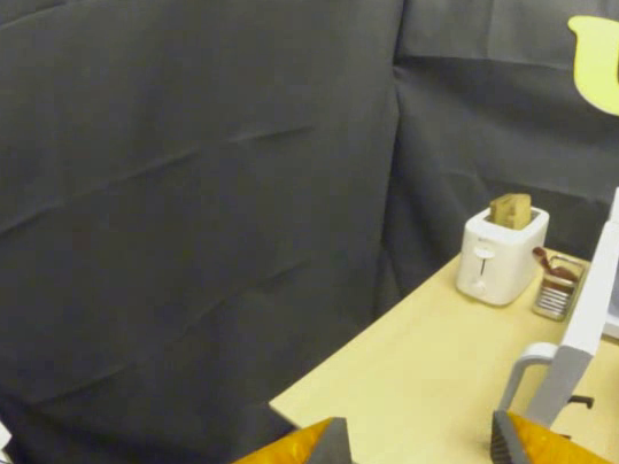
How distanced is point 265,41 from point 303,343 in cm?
90.8

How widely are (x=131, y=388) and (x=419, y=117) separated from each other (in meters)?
1.122

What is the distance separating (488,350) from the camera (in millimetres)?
543

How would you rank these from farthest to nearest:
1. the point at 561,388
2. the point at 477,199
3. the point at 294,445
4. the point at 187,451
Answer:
1. the point at 477,199
2. the point at 187,451
3. the point at 561,388
4. the point at 294,445

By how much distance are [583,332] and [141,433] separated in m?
0.955

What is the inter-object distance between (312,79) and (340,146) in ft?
0.715

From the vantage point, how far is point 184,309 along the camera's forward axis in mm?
774

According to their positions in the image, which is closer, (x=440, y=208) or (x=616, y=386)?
(x=616, y=386)

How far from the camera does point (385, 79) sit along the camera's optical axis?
969 millimetres

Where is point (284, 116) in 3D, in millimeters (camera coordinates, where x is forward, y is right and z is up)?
(816, -72, 300)

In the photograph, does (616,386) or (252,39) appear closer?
(616,386)

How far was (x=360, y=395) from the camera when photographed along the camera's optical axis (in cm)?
50.0

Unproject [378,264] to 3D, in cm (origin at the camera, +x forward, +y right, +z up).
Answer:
(118.0, 22.4, -12.1)

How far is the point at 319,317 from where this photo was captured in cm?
105.6

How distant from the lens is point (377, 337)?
24.43 inches

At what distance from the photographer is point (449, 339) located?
23.18 inches

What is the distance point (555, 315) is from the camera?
58.8 centimetres

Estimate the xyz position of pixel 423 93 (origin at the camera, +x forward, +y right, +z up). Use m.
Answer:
(0.989, 0.308, 0.478)

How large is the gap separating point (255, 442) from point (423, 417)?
775 millimetres

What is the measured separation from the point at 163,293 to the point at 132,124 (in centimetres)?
38.5

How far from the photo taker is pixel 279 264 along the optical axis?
92.3 centimetres

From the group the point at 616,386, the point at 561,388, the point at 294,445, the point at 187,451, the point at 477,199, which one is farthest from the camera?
the point at 477,199

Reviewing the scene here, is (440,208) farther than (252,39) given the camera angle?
Yes
